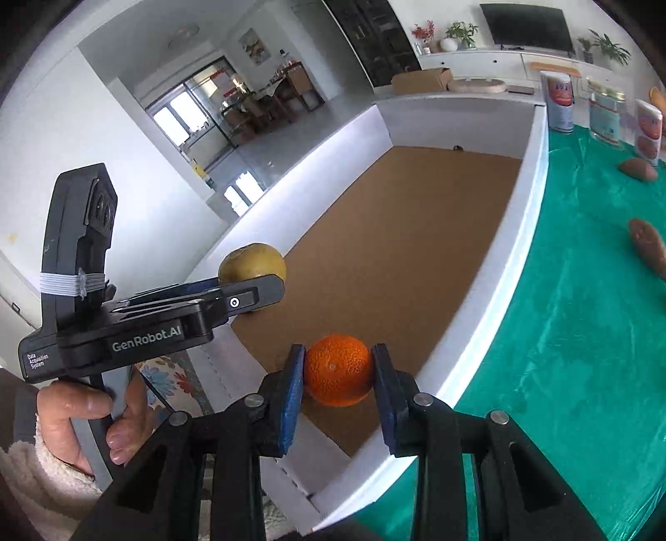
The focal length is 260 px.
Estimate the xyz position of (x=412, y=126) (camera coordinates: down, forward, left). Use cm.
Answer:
(-28.1, 37.7, -13.3)

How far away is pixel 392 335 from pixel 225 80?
5611 millimetres

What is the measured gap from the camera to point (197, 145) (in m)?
3.781

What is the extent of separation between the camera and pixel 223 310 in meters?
0.100

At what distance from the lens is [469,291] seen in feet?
0.400

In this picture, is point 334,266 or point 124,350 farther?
point 334,266

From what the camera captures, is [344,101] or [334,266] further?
[344,101]

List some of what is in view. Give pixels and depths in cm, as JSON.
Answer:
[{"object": "orange", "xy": [338, 371], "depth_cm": 10.2}]

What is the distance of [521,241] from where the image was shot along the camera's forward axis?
141 millimetres

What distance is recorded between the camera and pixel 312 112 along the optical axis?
3330 millimetres

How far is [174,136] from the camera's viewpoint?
3651 mm

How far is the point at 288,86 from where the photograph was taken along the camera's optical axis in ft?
10.069

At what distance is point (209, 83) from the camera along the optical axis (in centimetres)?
336.9

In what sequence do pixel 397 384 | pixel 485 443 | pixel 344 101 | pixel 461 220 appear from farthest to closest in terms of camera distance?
pixel 344 101 > pixel 461 220 > pixel 397 384 > pixel 485 443

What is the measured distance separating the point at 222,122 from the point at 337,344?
530.8cm

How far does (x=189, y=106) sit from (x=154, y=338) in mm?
5653

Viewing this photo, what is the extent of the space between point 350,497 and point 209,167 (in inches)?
204.54

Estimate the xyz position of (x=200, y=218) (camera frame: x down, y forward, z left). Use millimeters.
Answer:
(-526, 1749, 1067)
